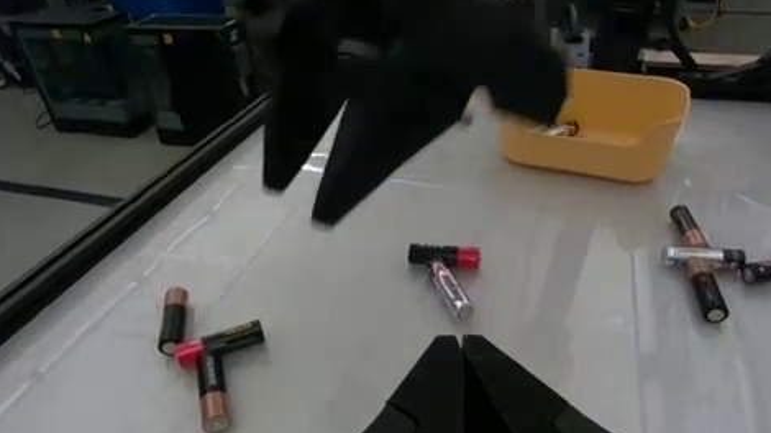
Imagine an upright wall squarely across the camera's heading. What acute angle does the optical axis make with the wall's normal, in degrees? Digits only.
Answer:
33
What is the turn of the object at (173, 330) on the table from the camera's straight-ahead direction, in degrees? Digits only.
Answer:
8
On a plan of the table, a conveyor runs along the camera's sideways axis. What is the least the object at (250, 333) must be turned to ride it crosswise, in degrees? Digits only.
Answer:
68
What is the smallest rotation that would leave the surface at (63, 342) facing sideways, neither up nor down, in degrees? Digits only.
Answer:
90
